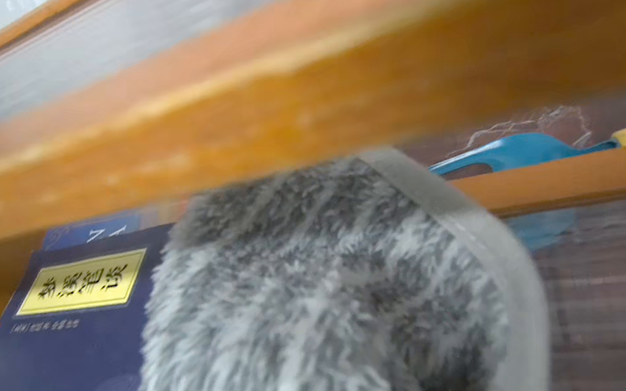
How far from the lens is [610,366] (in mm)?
148

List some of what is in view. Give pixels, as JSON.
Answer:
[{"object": "grey fluffy cloth", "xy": [337, 370]}]

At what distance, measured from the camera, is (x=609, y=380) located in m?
0.145

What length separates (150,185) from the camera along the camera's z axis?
47mm

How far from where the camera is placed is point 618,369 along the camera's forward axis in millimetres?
146

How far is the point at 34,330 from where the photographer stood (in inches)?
9.35

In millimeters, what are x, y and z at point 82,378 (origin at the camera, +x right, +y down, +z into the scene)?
(-103, 77, 195)

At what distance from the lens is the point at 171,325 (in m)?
0.092

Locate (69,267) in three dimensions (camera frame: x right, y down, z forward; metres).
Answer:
(-0.142, 0.040, 0.261)

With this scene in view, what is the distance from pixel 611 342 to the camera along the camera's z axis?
15.3cm

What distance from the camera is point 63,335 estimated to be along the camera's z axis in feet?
0.727
